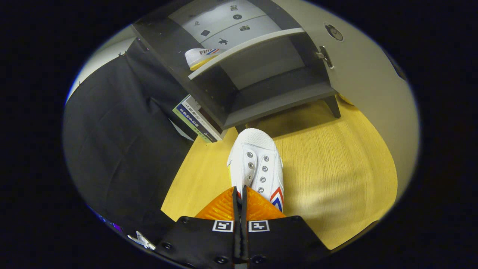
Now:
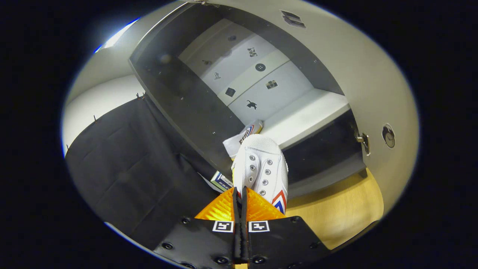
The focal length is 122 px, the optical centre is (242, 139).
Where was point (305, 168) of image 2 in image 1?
[266, 97]
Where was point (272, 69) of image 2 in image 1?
[248, 18]
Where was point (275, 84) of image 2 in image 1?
[248, 28]
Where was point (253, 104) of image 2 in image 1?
[225, 41]
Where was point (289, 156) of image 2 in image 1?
[252, 90]
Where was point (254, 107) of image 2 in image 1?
[225, 43]
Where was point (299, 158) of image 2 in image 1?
[262, 91]
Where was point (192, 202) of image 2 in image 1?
[157, 148]
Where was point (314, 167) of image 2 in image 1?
[276, 95]
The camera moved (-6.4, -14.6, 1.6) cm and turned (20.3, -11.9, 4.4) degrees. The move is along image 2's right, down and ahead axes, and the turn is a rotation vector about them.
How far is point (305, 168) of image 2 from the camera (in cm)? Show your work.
Match in image 1: (266, 97)
Lens distortion: too large to triangulate
Depth ≈ 37.2 cm
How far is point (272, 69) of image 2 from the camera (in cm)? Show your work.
Match in image 1: (248, 18)
Lens distortion: too large to triangulate
Depth ≈ 37.8 cm
